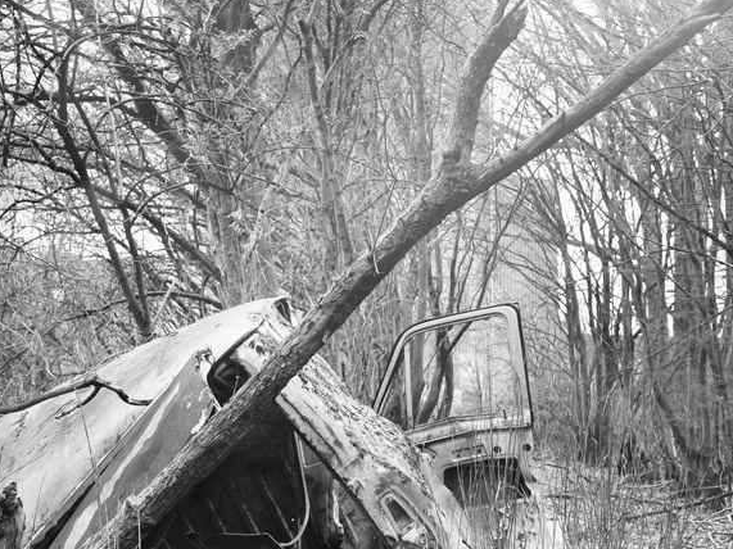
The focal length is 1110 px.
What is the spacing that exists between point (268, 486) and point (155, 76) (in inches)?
176

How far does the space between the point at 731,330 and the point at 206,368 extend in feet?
17.4

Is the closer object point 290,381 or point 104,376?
point 290,381

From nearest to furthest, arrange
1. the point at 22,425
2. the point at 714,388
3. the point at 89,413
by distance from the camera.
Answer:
the point at 89,413 → the point at 22,425 → the point at 714,388

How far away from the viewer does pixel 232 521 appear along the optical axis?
17.8 ft

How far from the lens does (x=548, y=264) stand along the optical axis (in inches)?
437

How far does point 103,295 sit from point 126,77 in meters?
2.76

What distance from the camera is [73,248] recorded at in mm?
9668

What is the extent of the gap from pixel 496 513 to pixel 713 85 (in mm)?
4180

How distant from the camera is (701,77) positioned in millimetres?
7883

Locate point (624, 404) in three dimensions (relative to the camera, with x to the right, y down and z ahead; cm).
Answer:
(178, 90, 751)

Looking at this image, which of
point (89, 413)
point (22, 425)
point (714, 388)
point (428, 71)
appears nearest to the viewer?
point (89, 413)

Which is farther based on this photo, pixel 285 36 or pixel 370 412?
pixel 285 36

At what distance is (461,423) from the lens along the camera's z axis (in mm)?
6849

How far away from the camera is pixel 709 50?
25.9 ft

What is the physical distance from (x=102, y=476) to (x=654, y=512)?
376cm

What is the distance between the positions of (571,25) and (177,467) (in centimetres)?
586

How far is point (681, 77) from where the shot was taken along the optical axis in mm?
8010

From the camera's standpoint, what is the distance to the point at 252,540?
5.45 meters

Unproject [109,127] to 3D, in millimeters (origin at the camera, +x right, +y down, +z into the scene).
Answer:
(-1880, -1075, 8273)

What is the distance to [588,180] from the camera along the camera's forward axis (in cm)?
998

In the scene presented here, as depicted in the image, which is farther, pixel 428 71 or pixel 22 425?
pixel 428 71

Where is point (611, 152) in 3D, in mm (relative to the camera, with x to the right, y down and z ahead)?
(2069, -1028, 9279)
